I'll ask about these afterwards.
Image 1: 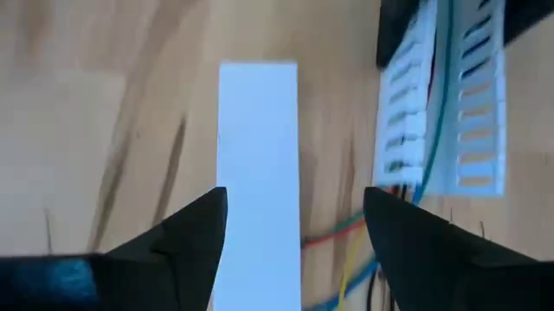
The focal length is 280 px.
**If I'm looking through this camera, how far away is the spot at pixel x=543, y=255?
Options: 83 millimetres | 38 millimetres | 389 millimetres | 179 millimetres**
179 millimetres

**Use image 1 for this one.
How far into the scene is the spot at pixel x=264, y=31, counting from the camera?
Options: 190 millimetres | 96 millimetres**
190 millimetres

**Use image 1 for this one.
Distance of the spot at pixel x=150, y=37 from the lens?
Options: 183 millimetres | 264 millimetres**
183 millimetres

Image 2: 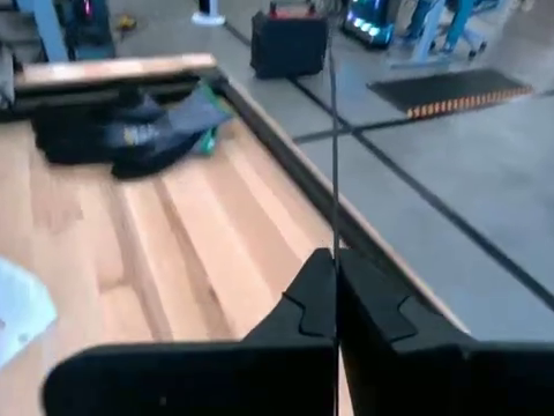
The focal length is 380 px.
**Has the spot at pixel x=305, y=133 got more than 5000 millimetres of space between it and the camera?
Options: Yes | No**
No

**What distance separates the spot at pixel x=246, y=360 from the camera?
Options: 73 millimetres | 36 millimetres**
36 millimetres

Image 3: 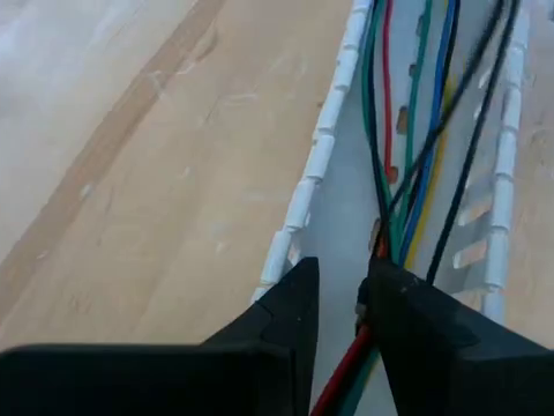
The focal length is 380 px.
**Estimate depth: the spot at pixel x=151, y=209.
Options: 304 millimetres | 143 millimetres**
143 millimetres

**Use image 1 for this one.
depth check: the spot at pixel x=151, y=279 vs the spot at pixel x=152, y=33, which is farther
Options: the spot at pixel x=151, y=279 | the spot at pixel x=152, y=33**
the spot at pixel x=152, y=33

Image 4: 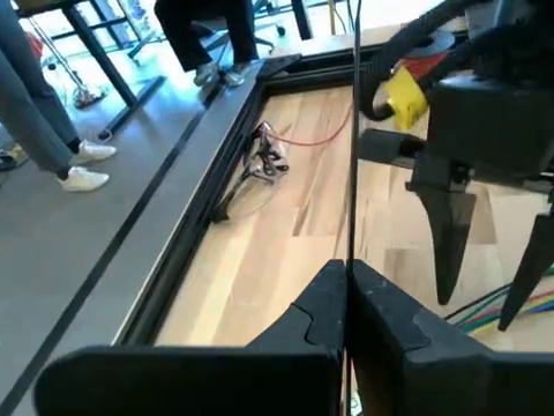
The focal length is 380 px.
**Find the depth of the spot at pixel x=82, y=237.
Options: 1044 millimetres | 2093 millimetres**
2093 millimetres

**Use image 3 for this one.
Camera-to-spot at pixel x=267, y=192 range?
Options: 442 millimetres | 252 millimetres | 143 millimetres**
143 millimetres

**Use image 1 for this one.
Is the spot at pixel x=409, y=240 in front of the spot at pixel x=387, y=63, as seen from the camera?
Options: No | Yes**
Yes

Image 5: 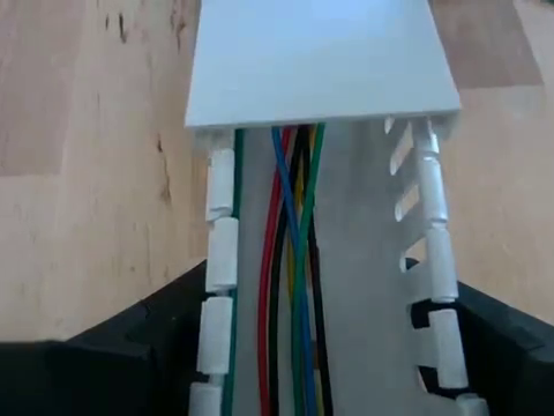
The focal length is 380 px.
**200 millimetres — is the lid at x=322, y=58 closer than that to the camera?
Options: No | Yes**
Yes

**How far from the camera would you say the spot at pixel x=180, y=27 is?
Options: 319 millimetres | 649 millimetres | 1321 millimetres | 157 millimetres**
157 millimetres

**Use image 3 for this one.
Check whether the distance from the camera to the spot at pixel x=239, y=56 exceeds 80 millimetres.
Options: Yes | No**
Yes

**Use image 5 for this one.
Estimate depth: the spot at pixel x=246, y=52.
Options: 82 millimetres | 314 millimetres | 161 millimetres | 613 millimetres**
82 millimetres

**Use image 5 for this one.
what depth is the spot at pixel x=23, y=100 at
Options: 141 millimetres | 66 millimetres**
141 millimetres

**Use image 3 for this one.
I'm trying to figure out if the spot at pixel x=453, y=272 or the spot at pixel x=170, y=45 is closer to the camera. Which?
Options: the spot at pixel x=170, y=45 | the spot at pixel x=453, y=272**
the spot at pixel x=453, y=272

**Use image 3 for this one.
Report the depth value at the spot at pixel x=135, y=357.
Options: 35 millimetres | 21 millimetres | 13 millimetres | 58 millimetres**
35 millimetres

